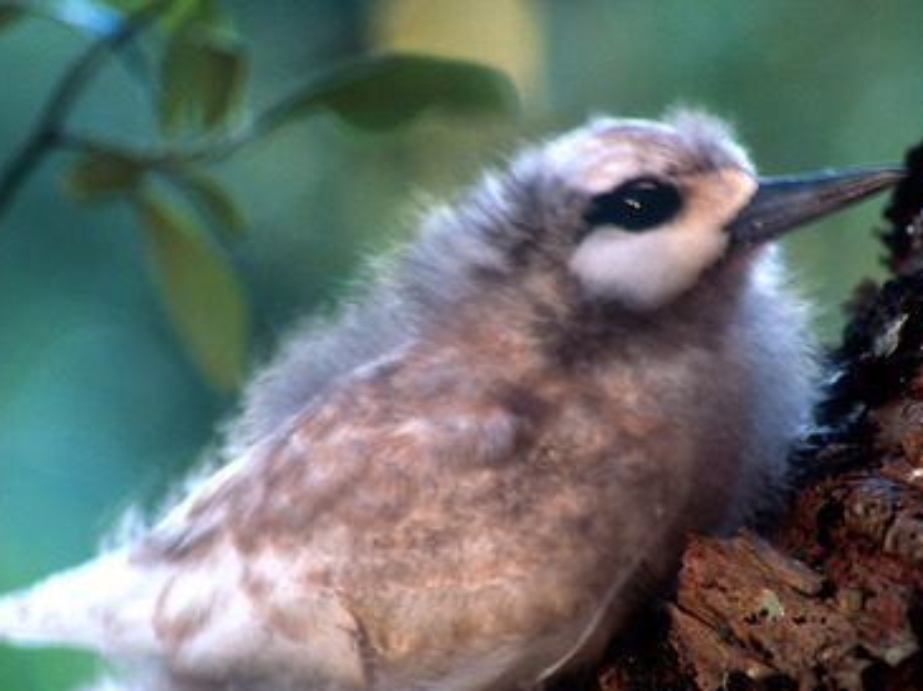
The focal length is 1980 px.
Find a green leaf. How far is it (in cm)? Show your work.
Pixel: (400, 92)
Edges: (259, 117), (514, 87)
Apparent size = √((514 - 259)² + (117 - 87)²) = 257 px
Real size ≈ 5.2 cm
Depth = focal length × real size / apparent size = 1980 × 5.2 / 257 = 40.1 cm
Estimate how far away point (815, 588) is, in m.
0.295
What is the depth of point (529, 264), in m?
0.340
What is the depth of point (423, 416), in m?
0.326
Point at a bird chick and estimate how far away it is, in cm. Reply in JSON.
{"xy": [451, 484], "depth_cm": 31.9}
